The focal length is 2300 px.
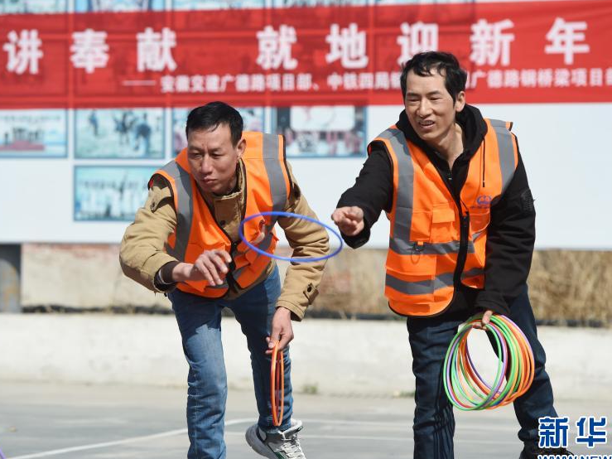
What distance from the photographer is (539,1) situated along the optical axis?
17.5 meters

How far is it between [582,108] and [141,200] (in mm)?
3642

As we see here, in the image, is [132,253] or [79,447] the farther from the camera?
[79,447]

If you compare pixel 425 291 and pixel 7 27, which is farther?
pixel 7 27

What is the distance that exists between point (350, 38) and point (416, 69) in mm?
8749

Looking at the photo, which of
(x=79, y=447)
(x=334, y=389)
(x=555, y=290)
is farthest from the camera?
(x=555, y=290)

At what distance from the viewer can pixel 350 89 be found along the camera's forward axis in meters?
17.9

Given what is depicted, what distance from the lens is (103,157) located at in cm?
1856

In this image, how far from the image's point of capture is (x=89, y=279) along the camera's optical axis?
24.8m

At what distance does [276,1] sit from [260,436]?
748 centimetres

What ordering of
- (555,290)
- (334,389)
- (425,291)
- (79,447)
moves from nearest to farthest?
(425,291) < (79,447) < (334,389) < (555,290)

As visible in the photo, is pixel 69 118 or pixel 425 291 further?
pixel 69 118

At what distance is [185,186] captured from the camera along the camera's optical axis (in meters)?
9.92

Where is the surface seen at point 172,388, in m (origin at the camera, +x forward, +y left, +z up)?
(18.26, 1.06, -1.27)

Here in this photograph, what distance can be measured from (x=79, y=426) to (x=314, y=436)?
171 cm

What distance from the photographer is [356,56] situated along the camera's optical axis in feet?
58.7

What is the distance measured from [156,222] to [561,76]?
8107 mm

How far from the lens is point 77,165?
18.7 meters

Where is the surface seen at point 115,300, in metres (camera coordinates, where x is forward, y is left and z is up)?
(23.89, 1.98, -0.74)

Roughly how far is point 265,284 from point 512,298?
1717mm

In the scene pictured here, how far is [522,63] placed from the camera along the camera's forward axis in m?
17.5

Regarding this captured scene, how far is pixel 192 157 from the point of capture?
9673 millimetres

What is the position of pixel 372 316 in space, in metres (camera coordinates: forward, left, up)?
(19.85, -0.57, -0.75)
